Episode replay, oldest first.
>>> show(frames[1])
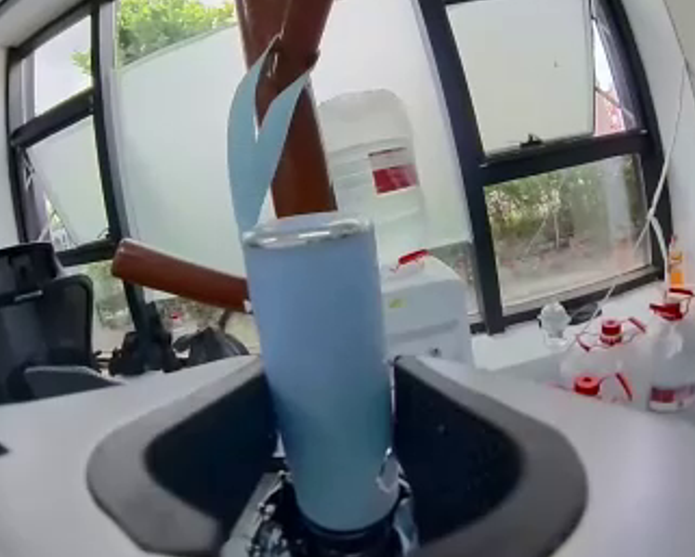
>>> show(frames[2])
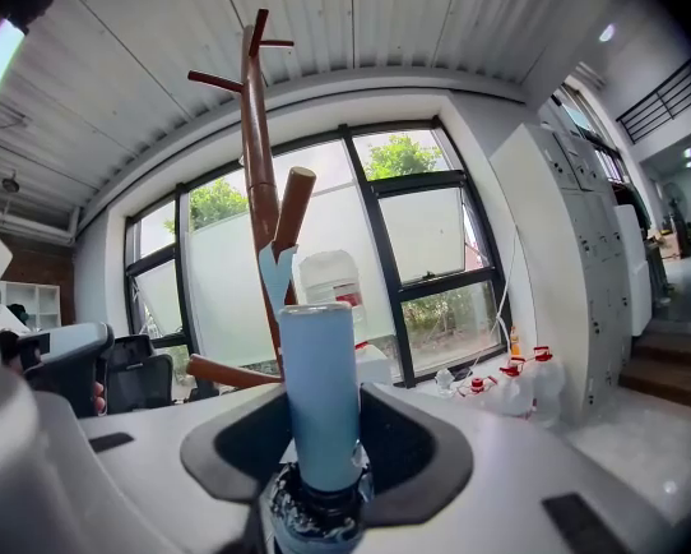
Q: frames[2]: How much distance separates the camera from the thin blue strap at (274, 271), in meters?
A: 0.14 m
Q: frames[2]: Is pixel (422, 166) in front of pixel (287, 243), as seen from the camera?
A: no
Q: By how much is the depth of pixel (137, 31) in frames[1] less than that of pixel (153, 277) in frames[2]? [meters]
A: 0.21 m
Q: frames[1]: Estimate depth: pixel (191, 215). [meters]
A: 1.48 m
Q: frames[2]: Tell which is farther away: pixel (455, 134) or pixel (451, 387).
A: pixel (455, 134)
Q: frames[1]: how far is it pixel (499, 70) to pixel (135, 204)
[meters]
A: 1.89 m
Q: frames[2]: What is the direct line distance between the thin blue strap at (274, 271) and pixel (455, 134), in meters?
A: 2.07 m
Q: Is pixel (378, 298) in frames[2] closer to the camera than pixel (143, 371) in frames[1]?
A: yes
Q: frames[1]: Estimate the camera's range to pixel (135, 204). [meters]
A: 1.49 m
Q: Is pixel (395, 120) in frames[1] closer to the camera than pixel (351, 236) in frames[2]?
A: yes
